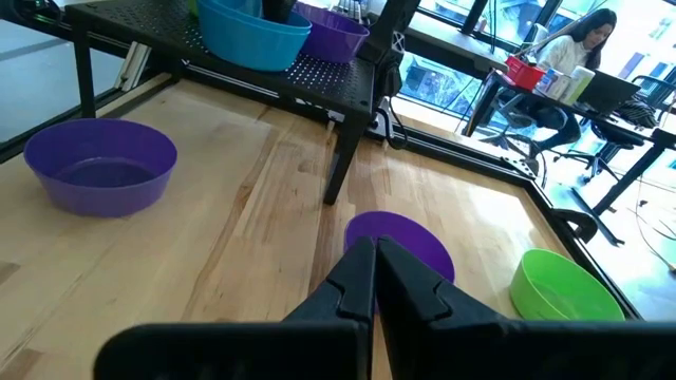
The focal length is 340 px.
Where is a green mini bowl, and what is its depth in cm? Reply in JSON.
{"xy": [557, 293], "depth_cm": 43.6}
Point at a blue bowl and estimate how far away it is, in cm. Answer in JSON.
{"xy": [259, 43], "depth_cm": 33.0}
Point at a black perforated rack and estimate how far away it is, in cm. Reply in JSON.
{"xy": [155, 22], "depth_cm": 36.0}
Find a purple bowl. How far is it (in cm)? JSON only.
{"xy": [101, 159], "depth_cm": 36.2}
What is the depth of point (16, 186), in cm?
30.9
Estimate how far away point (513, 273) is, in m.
0.452
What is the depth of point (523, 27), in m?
3.163
